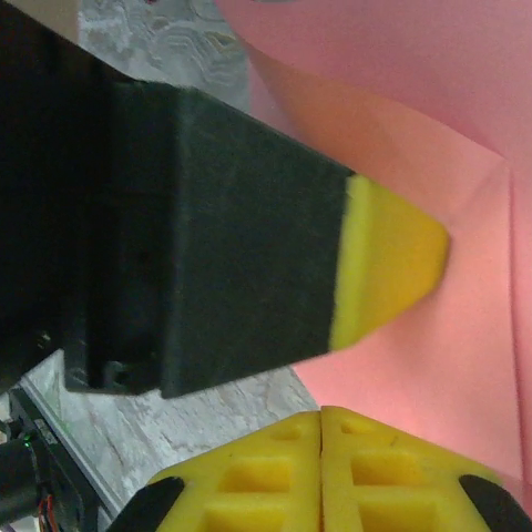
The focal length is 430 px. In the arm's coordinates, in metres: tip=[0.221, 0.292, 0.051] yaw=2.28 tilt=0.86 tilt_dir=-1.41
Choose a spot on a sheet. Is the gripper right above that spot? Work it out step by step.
Sheet: at (460, 334)
Where the gripper would land: (413, 390)
Error right in the image ≈ 0.014 m
Error up in the image ≈ 0.018 m
Image right, in the arm's axes = (cos(yaw), sin(yaw)) = (cos(2.28), sin(2.28)) = (-0.651, 0.759)
Image up, in the arm's axes = (-sin(yaw), cos(yaw)) = (-0.759, -0.651)
Move = error right × image right + error up × image up = 0.014 × (-0.651, 0.759) + 0.018 × (-0.759, -0.651) = (-0.023, -0.001) m
Goal = tip + move = (0.221, 0.292) + (-0.023, -0.001) = (0.198, 0.291) m
Distance to move = √((-0.023)² + (-0.001)²) = 0.023 m
Lined up (within 0.02 m)? 0.023 ≥ 0.02, so no
